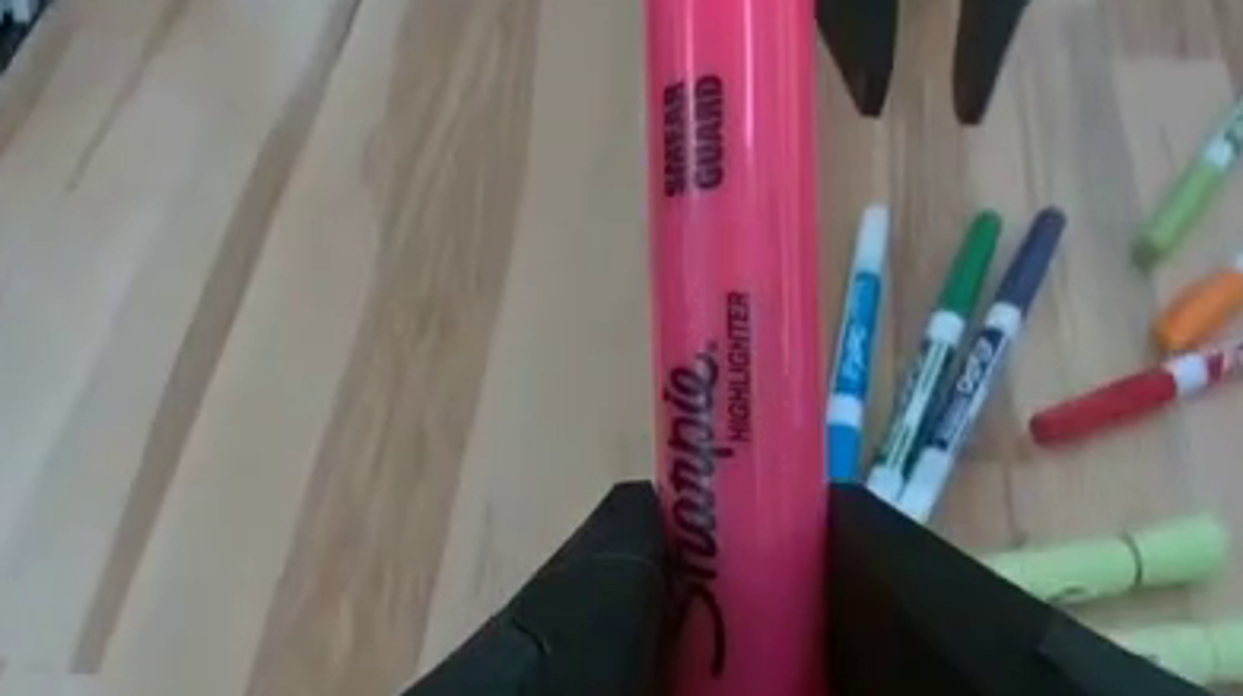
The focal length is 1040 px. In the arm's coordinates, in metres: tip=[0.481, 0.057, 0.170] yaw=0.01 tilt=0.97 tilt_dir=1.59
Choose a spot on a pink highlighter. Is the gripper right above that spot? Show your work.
Pink highlighter: pixel (732, 271)
Going straight down, the gripper lands at: (741, 515)
Offset right in the picture ~ -0.002 m
Offset up in the picture ~ 0.015 m
Picture right, in the arm's axes = (cos(yaw), sin(yaw)) = (cos(0.01), sin(0.01)) = (1.000, 0.010)
Picture up, in the arm's axes = (-sin(yaw), cos(yaw)) = (-0.010, 1.000)
Move = offset right * picture right + offset up * picture up = -0.002 * (1.000, 0.010) + 0.015 * (-0.010, 1.000) = (-0.002, 0.015) m
Goal = tip + move = (0.481, 0.057) + (-0.002, 0.015) = (0.479, 0.072) m
Distance to move = sqrt((-0.002)**2 + 0.015**2) = 0.015 m
Lined up (within 0.02 m)? 0.015 < 0.02, so yes
